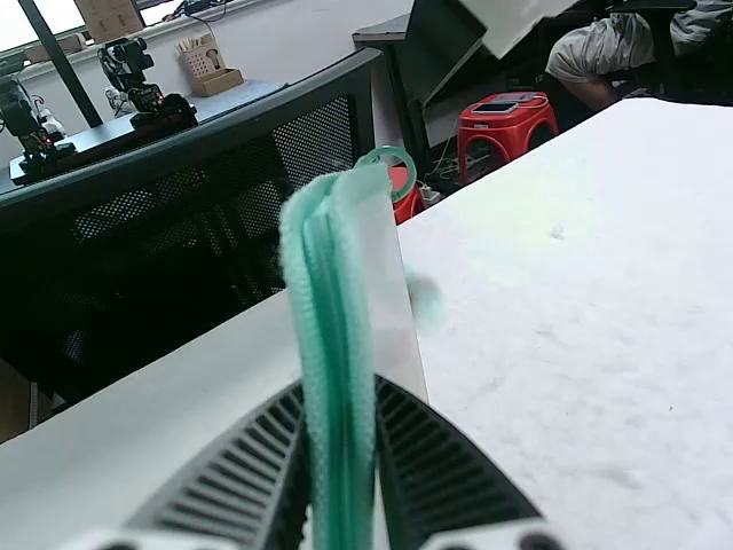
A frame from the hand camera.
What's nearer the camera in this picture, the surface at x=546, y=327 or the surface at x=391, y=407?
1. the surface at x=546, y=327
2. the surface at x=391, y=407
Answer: 2
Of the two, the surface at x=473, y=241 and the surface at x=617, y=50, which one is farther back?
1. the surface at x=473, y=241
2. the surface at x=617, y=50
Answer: 2
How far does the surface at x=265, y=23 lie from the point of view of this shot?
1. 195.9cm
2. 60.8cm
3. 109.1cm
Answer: 1
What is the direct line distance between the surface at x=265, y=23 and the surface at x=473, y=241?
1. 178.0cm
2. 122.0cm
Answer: 1
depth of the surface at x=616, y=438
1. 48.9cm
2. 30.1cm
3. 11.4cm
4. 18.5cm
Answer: 2
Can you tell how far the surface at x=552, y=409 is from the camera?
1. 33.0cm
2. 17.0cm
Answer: 1
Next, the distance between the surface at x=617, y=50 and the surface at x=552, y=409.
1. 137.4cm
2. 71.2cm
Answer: 1
